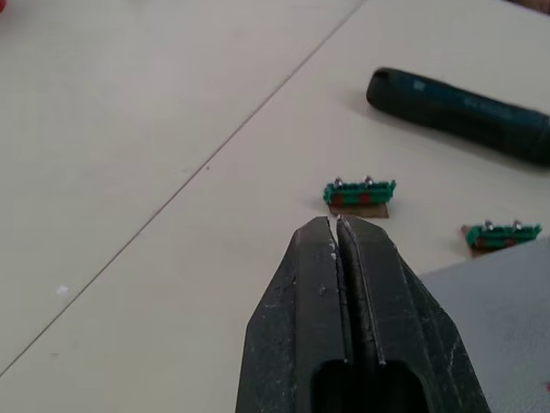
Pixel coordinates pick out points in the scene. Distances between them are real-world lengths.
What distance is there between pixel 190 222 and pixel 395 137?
18.0cm

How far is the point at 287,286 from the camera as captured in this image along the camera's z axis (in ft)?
0.234

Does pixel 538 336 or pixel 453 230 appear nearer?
pixel 538 336

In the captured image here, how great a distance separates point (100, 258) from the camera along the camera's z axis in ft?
0.814

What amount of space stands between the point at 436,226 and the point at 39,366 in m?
0.245

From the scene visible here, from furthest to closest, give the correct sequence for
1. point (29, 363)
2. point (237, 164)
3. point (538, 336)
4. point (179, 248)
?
point (237, 164), point (179, 248), point (29, 363), point (538, 336)

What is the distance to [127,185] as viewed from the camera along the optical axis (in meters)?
0.283

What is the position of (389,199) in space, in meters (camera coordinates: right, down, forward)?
(0.077, -0.005, 0.286)

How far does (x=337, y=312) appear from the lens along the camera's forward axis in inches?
2.50

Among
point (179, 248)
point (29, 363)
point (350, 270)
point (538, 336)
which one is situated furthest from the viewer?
point (179, 248)

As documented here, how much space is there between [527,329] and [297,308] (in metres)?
0.132

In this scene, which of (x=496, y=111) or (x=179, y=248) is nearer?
(x=179, y=248)

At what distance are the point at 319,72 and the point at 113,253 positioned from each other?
24.6 centimetres

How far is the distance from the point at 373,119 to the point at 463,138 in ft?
0.255

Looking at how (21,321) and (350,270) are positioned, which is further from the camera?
(21,321)

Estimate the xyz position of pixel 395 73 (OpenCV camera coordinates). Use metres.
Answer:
(0.097, -0.108, 0.339)

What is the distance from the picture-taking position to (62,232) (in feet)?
0.839

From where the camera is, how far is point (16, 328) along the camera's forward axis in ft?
0.718

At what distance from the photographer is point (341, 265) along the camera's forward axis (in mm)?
77

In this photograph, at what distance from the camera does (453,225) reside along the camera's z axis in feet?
0.954

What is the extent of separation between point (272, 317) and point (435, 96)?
0.314 metres

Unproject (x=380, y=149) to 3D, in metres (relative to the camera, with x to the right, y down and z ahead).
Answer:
(0.083, -0.045, 0.333)

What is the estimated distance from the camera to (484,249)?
278mm
